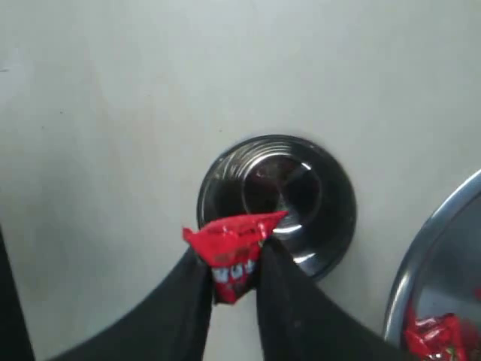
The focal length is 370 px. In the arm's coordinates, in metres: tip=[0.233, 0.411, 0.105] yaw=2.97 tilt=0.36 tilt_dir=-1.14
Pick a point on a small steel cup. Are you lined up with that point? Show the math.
Small steel cup: pixel (301, 189)
Going straight down, the gripper lands at: (238, 263)
Gap right in the image ≈ 0.016 m
Gap up in the image ≈ 0.012 m
Image right, in the arm's axes = (cos(yaw), sin(yaw)) = (cos(2.97), sin(2.97)) = (-0.985, 0.171)
Image up, in the arm's axes = (-sin(yaw), cos(yaw)) = (-0.171, -0.985)
Move = gap right * image right + gap up * image up = 0.016 * (-0.985, 0.171) + 0.012 * (-0.171, -0.985) = (-0.018, -0.009) m
Goal = tip + move = (0.233, 0.411) + (-0.018, -0.009) = (0.215, 0.402) m
Length of the move = sqrt((-0.018)^2 + (-0.009)^2) = 0.02012 m
Lined up (within 0.02 m)? 0.02012 >= 0.02, so no
